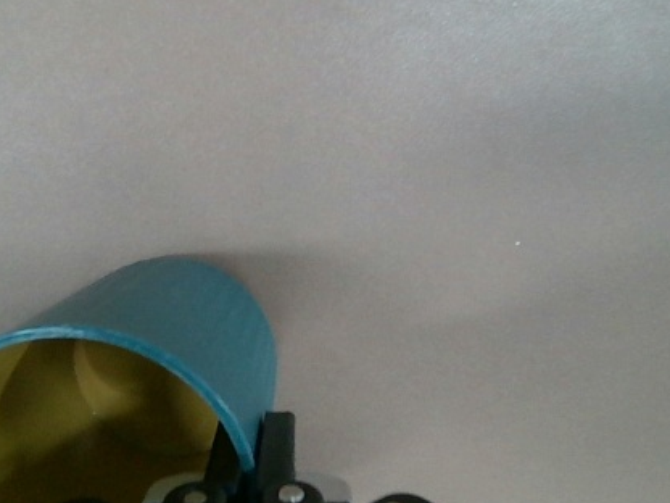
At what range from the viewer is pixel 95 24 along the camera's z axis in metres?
0.201

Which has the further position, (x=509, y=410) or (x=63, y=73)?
(x=509, y=410)

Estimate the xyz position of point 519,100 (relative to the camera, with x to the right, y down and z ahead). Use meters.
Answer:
(0.064, -0.052, 0.217)

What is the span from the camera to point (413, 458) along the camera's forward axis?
23.6cm

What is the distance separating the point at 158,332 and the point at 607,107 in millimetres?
172

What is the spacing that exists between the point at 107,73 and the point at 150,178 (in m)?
0.038

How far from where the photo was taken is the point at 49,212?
0.210m

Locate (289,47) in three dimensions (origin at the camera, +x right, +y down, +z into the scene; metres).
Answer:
(-0.016, -0.069, 0.207)

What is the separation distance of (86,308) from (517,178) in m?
0.150

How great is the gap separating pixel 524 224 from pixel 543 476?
0.313 ft

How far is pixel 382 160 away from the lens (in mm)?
216

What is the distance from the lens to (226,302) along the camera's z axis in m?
0.190

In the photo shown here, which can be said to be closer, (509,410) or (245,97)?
(245,97)

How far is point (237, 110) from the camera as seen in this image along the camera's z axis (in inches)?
8.25

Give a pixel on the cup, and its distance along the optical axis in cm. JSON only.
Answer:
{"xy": [176, 321], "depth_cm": 14.8}

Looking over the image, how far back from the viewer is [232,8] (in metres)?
0.204

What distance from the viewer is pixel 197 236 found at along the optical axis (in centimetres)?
21.6

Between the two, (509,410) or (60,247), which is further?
(509,410)
